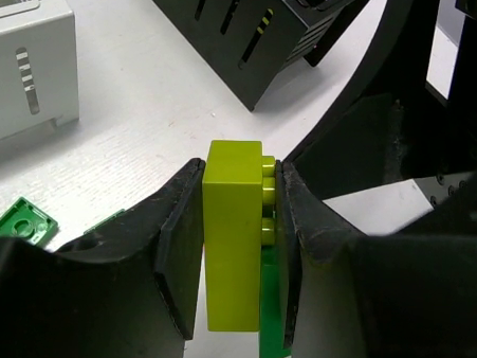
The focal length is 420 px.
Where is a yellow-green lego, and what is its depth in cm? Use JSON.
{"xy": [237, 167], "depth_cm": 13.6}
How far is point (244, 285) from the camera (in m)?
0.144
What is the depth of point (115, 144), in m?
0.343
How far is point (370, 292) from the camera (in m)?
0.035
